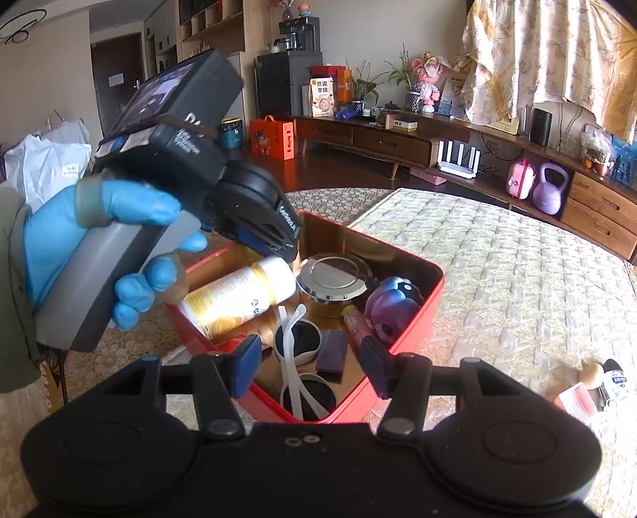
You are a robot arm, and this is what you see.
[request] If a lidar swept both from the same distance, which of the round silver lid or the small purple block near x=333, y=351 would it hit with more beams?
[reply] The round silver lid.
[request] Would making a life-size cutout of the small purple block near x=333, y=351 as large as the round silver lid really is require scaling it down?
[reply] No.
